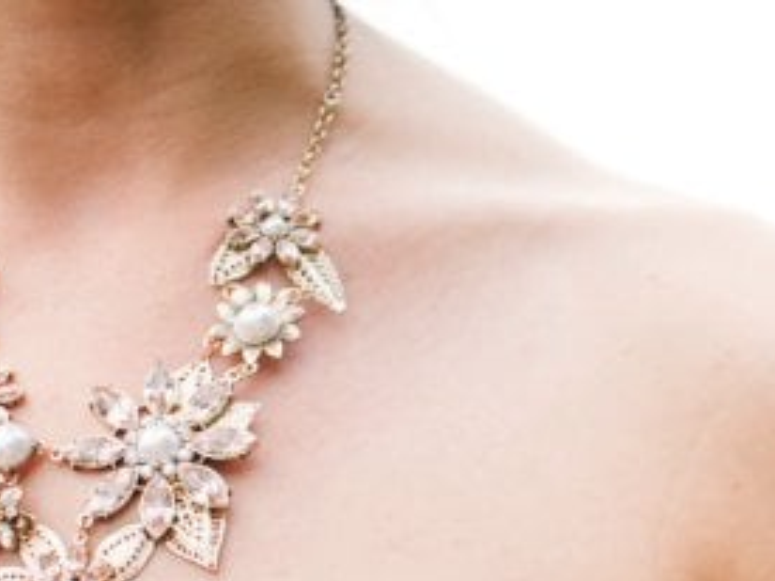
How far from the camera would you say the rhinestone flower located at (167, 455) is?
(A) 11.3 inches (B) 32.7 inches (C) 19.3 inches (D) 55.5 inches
(B) 32.7 inches
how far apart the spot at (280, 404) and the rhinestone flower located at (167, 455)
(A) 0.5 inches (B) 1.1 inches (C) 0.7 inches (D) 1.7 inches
(B) 1.1 inches
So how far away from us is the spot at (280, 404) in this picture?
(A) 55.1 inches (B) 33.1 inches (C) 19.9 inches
(B) 33.1 inches
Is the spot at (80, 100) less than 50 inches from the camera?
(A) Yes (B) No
(A) Yes
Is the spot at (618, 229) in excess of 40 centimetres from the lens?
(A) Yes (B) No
(A) Yes
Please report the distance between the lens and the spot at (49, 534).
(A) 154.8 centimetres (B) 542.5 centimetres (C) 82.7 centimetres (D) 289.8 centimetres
(C) 82.7 centimetres
